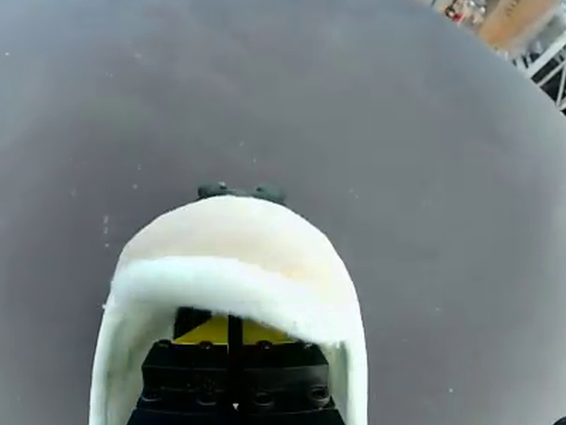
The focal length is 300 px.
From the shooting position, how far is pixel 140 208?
0.526ft

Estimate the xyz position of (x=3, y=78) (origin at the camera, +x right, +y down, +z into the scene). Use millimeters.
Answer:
(-256, -126, 165)

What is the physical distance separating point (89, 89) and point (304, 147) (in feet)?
0.534

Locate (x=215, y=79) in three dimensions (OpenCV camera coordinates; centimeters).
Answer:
(-4.4, -9.1, 18.7)

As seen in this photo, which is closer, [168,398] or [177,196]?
[168,398]

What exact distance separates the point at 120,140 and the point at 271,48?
0.128 m

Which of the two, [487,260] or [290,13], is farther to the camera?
[290,13]

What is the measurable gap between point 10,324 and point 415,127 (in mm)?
320

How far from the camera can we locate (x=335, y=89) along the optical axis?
0.198 meters

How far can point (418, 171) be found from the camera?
192 mm

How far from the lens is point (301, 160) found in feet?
0.593

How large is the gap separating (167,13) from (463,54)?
29.1cm

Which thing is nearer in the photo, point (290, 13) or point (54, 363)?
point (54, 363)

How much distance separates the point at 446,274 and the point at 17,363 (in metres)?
0.296

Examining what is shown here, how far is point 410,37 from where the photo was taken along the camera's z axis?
22.8 cm

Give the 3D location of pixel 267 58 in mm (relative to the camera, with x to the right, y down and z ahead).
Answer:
(-8, -112, 197)

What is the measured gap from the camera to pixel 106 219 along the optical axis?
0.155 m

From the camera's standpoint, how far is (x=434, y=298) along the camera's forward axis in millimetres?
173

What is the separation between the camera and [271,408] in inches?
2.56

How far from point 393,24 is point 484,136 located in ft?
0.430

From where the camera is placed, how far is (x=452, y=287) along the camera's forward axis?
0.176 meters

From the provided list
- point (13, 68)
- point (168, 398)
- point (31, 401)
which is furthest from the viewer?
point (13, 68)

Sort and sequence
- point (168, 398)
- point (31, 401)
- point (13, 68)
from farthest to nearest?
point (13, 68) > point (31, 401) > point (168, 398)
